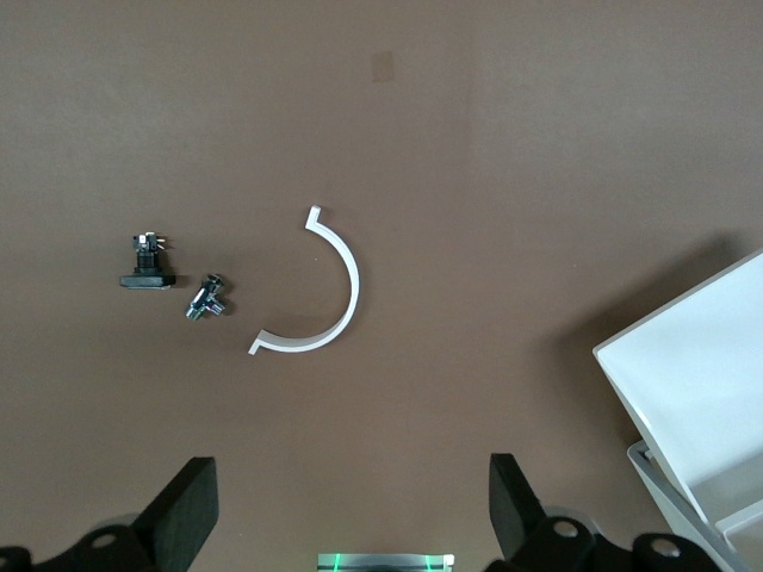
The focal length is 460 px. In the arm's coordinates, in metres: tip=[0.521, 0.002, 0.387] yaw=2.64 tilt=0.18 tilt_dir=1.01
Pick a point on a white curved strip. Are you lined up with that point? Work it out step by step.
White curved strip: at (268, 340)
Going straight down, the gripper lands at: (380, 254)
Offset right in the picture: about -0.137 m
Offset up in the picture: about -0.101 m
Picture right, in the arm's axes = (cos(yaw), sin(yaw)) = (cos(2.64), sin(2.64)) = (-0.877, 0.481)
Picture up, in the arm's axes = (-sin(yaw), cos(yaw)) = (-0.481, -0.877)
Move = offset right * picture right + offset up * picture up = -0.137 * (-0.877, 0.481) + (-0.101) * (-0.481, -0.877) = (0.169, 0.023) m
Goal = tip + move = (0.521, 0.002) + (0.169, 0.023) = (0.690, 0.025) m
Length of the move = sqrt(0.169^2 + 0.023^2) = 0.171 m
Lined up (within 0.02 m)? 0.171 >= 0.02, so no
